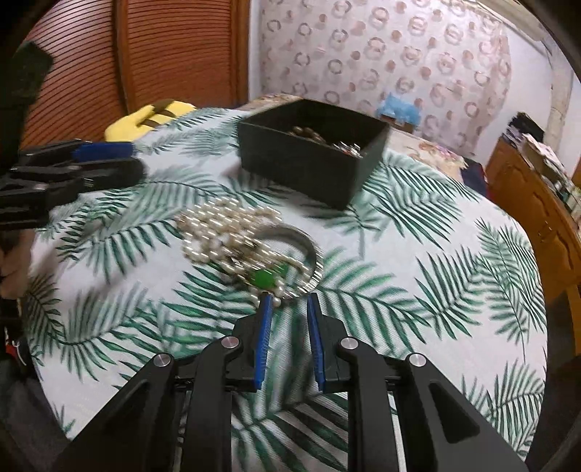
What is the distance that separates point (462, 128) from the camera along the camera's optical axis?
1298mm

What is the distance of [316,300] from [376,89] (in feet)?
6.869

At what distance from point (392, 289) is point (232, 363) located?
0.400 ft

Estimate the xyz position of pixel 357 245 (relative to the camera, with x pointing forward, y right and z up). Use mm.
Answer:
(172, 53, 0)

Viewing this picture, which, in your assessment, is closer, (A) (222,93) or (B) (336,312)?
(B) (336,312)

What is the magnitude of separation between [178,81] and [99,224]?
96.7 cm

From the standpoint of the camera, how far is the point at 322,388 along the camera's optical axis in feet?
0.213

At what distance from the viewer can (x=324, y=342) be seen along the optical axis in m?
0.081

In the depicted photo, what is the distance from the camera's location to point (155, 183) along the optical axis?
8.53 inches

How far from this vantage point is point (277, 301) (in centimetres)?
13.5

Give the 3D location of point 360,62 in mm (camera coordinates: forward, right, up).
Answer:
(1367, 607, 1555)

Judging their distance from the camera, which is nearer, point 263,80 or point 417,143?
point 417,143

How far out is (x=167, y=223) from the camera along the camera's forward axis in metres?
0.178

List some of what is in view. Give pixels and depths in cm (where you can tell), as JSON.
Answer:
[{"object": "green stone", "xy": [267, 278], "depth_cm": 13.7}, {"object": "black open box", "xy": [309, 160], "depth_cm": 17.6}, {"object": "silver bangle", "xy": [303, 240]}]

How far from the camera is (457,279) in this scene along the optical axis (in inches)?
5.99

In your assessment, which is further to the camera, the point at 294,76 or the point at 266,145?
the point at 294,76

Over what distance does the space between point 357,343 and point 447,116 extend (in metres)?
2.153

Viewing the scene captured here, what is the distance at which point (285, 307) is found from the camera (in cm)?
13.7
